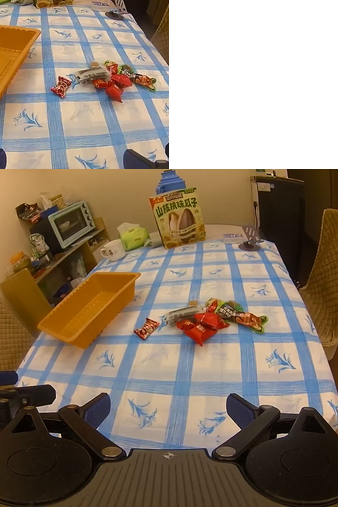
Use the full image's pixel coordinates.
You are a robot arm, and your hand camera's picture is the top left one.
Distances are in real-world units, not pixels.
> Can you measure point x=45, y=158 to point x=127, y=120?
around 19.5 centimetres
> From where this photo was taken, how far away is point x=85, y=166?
around 30.5 centimetres
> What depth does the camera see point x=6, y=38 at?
around 49.1 centimetres
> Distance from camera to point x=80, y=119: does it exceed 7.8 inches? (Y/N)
Y
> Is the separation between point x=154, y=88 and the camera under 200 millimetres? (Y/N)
N
